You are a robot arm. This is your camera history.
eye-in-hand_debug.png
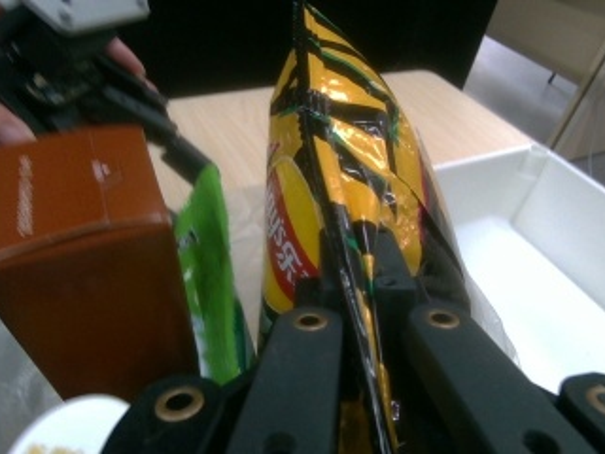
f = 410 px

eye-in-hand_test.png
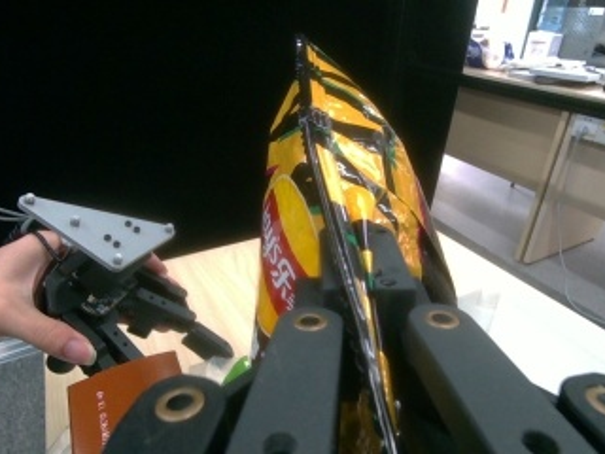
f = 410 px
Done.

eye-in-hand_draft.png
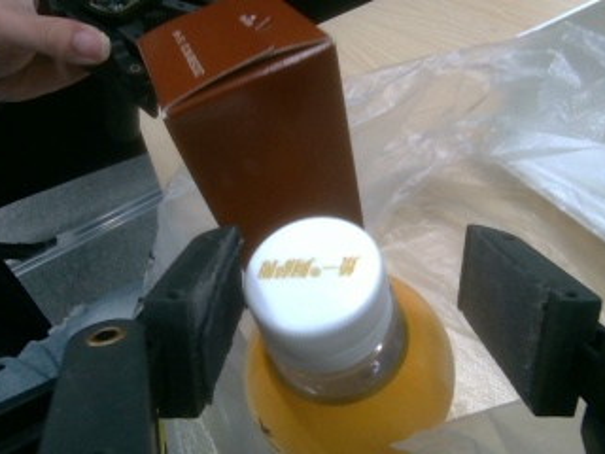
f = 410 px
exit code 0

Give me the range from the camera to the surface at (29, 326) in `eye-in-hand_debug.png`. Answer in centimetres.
11.5 centimetres from the camera.
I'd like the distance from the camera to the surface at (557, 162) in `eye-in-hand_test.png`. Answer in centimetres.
Estimated at 156.7 centimetres.
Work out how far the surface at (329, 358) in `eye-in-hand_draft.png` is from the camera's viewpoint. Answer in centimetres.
Looks like 7.0 centimetres.
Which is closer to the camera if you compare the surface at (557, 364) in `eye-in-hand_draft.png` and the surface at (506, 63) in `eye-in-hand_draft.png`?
That's the surface at (557, 364) in `eye-in-hand_draft.png`.
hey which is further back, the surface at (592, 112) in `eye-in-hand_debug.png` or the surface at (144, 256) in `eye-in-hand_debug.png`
The surface at (592, 112) in `eye-in-hand_debug.png` is further.
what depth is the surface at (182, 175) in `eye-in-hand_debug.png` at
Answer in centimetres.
Roughly 28.6 centimetres.
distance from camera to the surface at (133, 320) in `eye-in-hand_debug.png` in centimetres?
Roughly 13.2 centimetres.
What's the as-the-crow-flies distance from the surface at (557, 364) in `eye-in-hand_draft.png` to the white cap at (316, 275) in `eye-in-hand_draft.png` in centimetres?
Somewhere around 4.6 centimetres.
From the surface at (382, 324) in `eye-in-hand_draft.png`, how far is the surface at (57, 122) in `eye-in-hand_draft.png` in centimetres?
Best guess: 139.8 centimetres.
